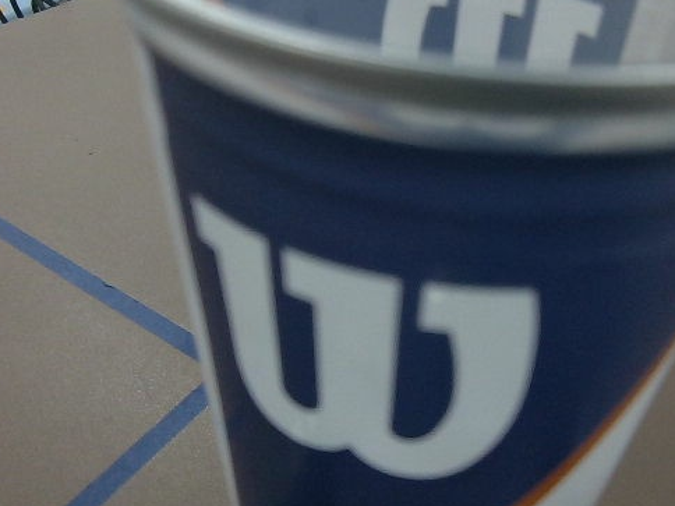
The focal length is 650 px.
Query: Please tell me the depth of the point at [9, 27] as seen from the camera. Tell me briefly.
Result: Around 0.544 metres.
Query: The point at [16, 197] is how far from the camera? Tell me briefly.
Result: 0.377 metres.
Query: Work out whether the point at [364, 365] or the point at [168, 317] is the more distant one. Tell me briefly.
Result: I'd go with the point at [168, 317].
Query: What's the range from the camera to the point at [57, 193]? Tell me briefly.
Result: I'd say 0.381 metres.
Query: Depth estimate for the point at [172, 374], please. Tell me briefly.
Result: Roughly 0.285 metres.
Query: The point at [183, 272] is how far from the camera? Tell me briefly.
Result: 0.324 metres or so.
